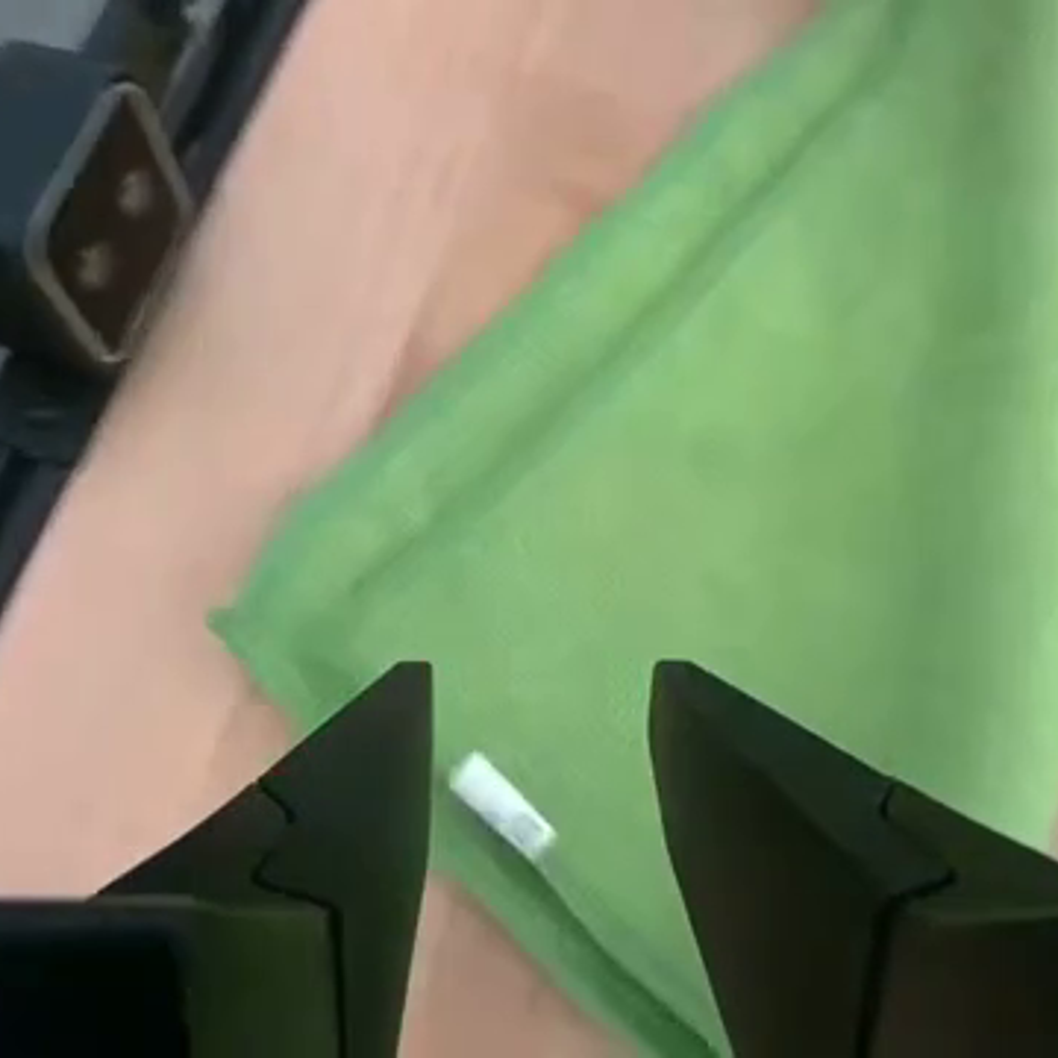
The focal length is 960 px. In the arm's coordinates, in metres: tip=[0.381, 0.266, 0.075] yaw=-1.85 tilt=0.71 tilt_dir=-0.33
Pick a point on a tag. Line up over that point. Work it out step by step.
Tag: at (489, 794)
Going straight down, the gripper lands at: (503, 772)
Offset right in the image ≈ -0.003 m
Offset up in the image ≈ -0.004 m
Image right, in the arm's axes = (cos(yaw), sin(yaw)) = (cos(-1.85), sin(-1.85)) = (-0.276, -0.961)
Image up, in the arm's axes = (-sin(yaw), cos(yaw)) = (0.961, -0.276)
Move = offset right × image right + offset up × image up = -0.003 × (-0.276, -0.961) + (-0.004) × (0.961, -0.276) = (-0.003, 0.004) m
New position = tip + move = (0.381, 0.266) + (-0.003, 0.004) = (0.378, 0.270) m
Distance to move = √((-0.003)² + 0.004²) = 0.005 m
Already lined up (within 0.02 m)? 0.005 < 0.02, so yes
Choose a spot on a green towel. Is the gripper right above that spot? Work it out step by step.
Green towel: at (821, 451)
Going straight down, the gripper lands at: (503, 772)
Offset right in the image ≈ 0.072 m
Offset up in the image ≈ 0.072 m
Image right, in the arm's axes = (cos(yaw), sin(yaw)) = (cos(-1.85), sin(-1.85)) = (-0.276, -0.961)
Image up, in the arm's axes = (-sin(yaw), cos(yaw)) = (0.961, -0.276)
Move = offset right × image right + offset up × image up = 0.072 × (-0.276, -0.961) + 0.072 × (0.961, -0.276) = (0.049, -0.089) m
New position = tip + move = (0.381, 0.266) + (0.049, -0.089) = (0.430, 0.177) m
Distance to move = √(0.049² + (-0.089)²) = 0.102 m
Lined up (within 0.02 m)? 0.102 ≥ 0.02, so no
